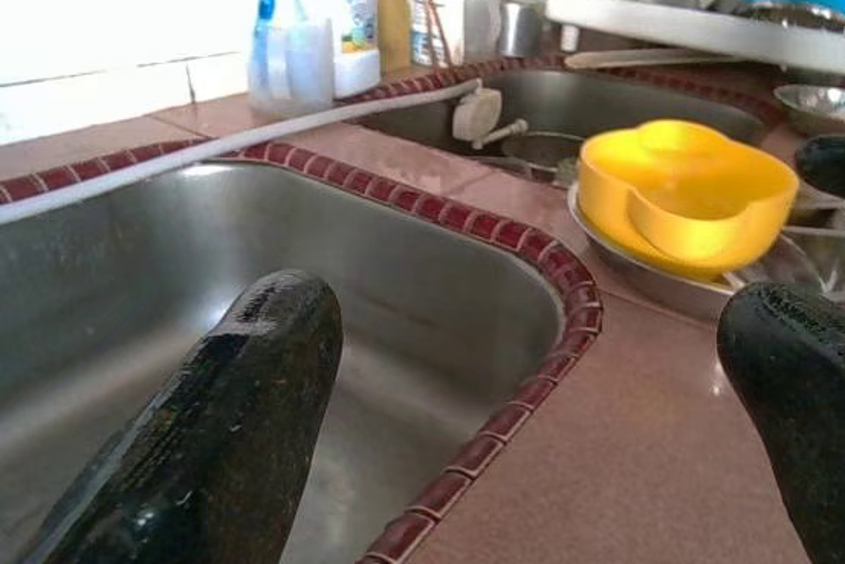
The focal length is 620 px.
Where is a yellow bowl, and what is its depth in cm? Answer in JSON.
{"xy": [694, 200], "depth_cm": 35.1}
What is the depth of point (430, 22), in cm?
67.2
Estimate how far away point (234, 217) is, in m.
0.449
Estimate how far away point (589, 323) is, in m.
0.289
